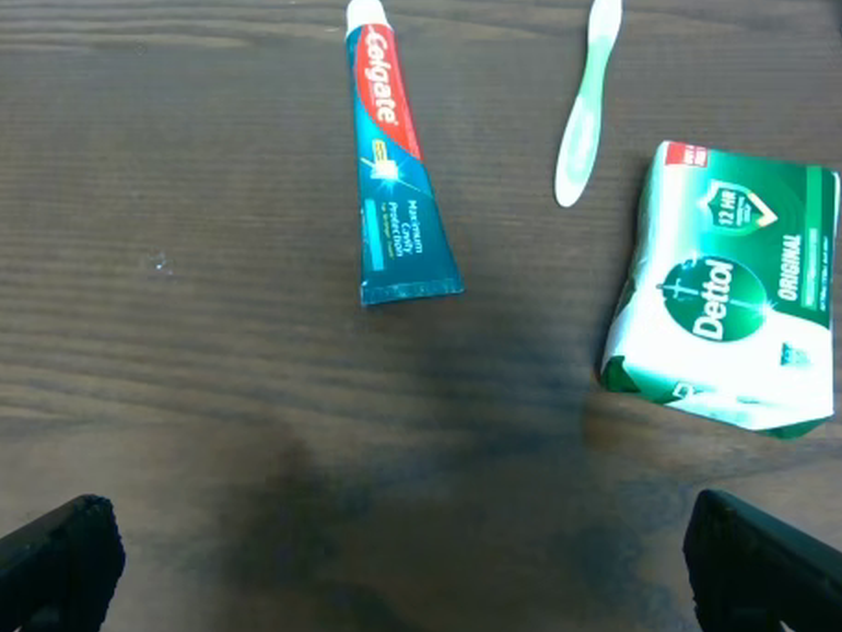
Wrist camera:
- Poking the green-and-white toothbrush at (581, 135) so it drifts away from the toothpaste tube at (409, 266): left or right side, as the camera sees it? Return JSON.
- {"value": "left"}
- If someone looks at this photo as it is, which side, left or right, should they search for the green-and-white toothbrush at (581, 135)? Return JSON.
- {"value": "right"}
